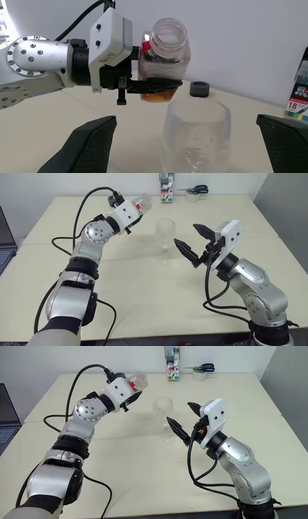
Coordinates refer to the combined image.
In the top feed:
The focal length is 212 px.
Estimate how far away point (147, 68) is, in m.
0.243
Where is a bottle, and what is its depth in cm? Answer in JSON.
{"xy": [160, 53], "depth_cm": 22.6}
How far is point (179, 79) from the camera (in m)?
0.265
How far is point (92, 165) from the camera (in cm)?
7.2
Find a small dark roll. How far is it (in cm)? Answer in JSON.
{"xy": [200, 88], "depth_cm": 65.0}
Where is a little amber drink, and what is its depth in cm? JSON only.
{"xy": [156, 96], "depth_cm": 28.0}
